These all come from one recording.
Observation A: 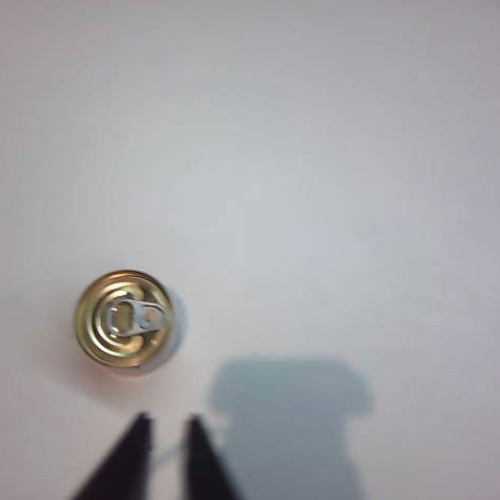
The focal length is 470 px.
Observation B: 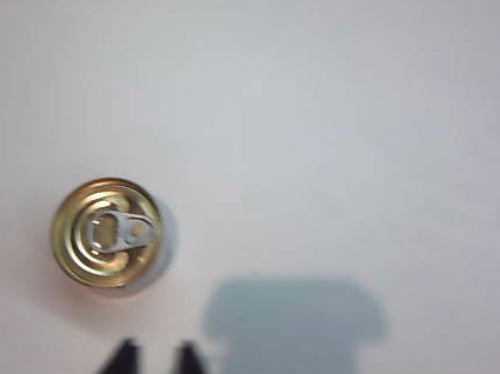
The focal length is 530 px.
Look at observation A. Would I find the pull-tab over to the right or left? left
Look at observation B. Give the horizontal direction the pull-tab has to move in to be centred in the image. right
